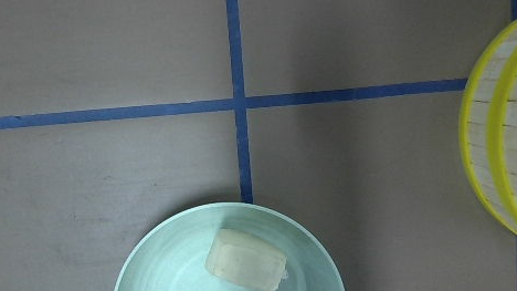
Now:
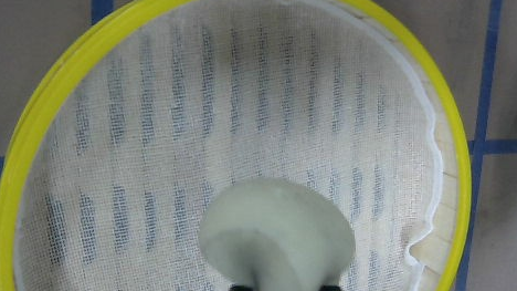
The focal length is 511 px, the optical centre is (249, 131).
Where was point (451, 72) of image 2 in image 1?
out of view
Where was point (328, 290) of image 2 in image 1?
on the gripper
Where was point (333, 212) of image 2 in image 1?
out of view
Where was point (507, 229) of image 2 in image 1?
out of view
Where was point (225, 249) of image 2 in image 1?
out of view
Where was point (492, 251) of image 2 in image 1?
out of view
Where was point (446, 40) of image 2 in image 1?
out of view
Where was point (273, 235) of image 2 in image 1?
out of view
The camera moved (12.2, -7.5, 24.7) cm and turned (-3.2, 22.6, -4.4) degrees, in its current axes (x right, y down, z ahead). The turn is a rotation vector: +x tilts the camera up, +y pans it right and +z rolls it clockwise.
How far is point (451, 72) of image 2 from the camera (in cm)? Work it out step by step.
Match in image 1: out of view, so can't triangulate
Depth ≈ 32.0 cm
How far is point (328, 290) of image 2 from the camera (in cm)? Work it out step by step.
Match in image 1: it moves with the camera, so can't triangulate
Depth ≈ 15.2 cm
